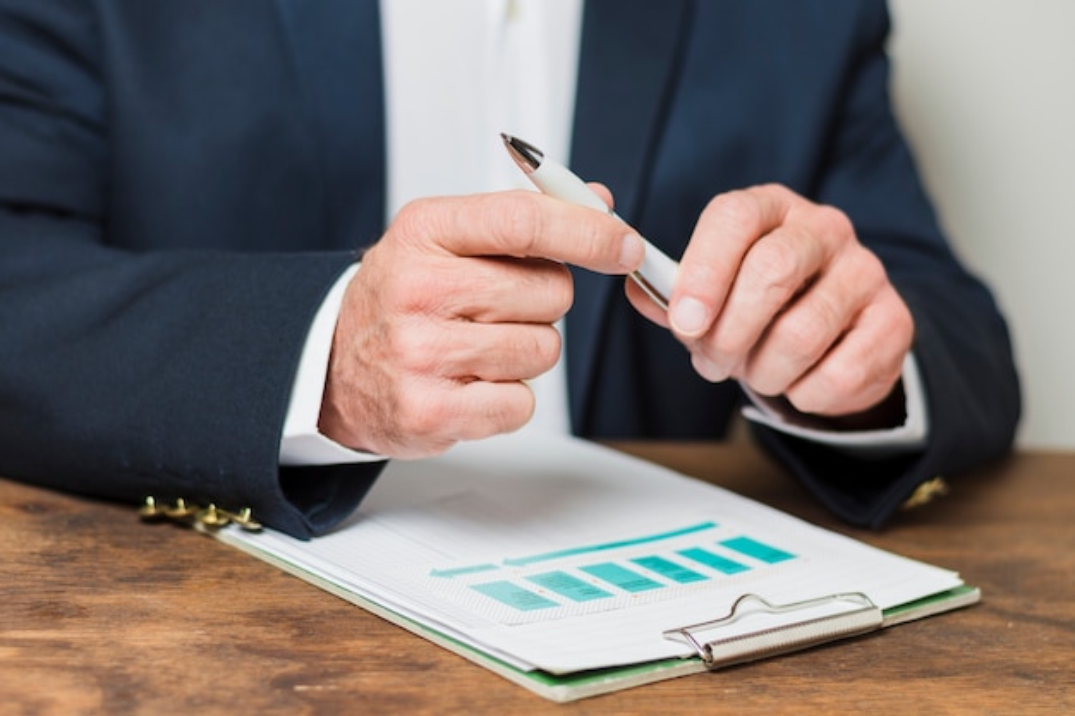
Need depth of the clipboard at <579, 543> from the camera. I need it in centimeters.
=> It's about 87.5 centimeters away.
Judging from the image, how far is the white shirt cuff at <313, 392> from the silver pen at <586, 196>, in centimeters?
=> Around 13.8 centimeters, point to point.
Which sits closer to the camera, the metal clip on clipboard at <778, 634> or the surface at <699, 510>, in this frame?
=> The metal clip on clipboard at <778, 634> is closer.
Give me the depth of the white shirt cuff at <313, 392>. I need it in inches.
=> Around 34.6 inches.
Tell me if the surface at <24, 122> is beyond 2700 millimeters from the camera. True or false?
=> false
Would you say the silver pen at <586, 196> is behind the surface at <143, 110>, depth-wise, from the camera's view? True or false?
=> false
